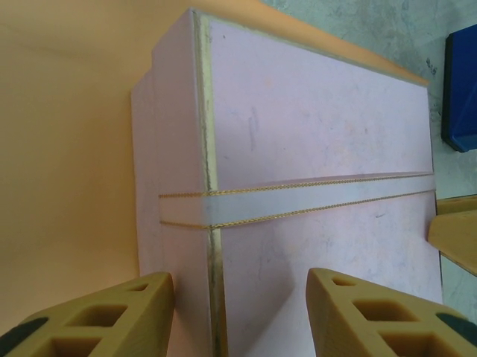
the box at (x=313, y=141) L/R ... right
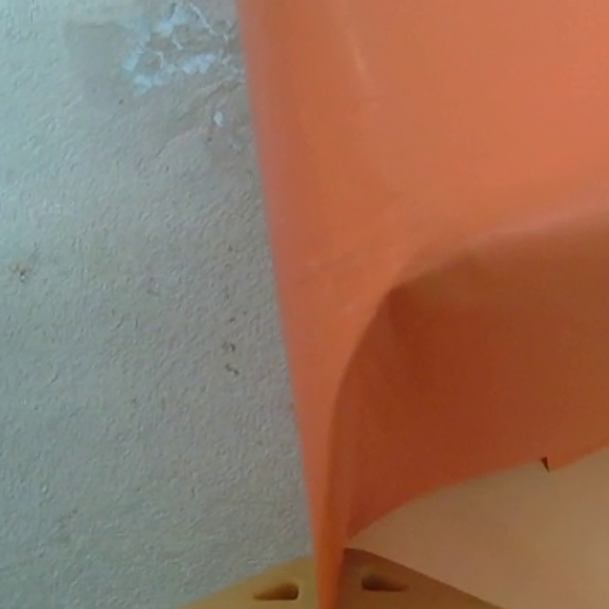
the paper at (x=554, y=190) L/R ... right
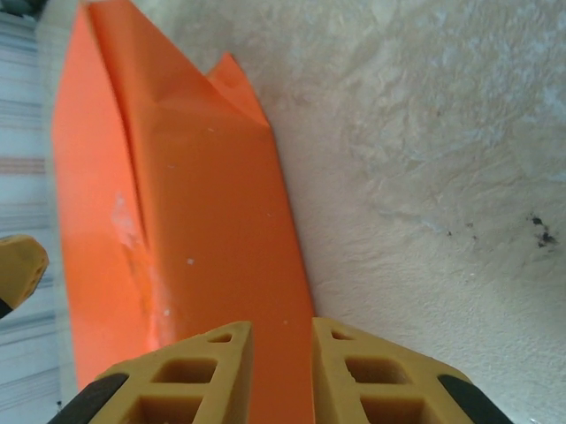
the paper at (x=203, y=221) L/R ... left
